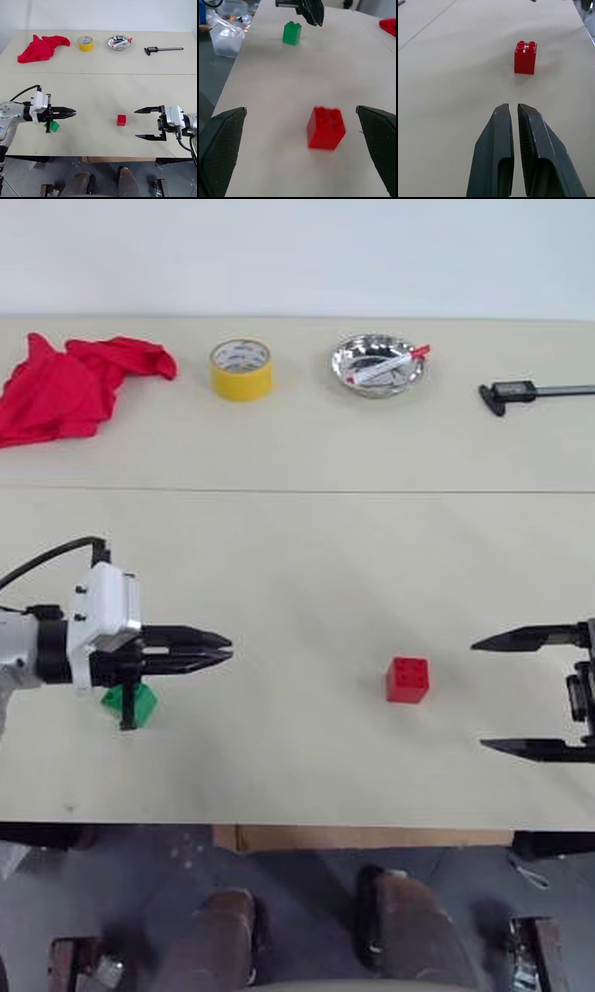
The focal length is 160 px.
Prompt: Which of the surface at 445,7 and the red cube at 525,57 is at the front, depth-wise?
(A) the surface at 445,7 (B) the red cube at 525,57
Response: (B) the red cube at 525,57

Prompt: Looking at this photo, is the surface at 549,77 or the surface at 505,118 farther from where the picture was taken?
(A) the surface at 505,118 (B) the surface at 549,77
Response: (B) the surface at 549,77

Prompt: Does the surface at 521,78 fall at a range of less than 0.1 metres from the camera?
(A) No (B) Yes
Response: (A) No

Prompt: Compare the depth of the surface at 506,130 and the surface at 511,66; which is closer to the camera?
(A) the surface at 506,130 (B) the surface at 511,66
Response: (A) the surface at 506,130

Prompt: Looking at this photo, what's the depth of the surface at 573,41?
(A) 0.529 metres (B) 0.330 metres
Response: (B) 0.330 metres

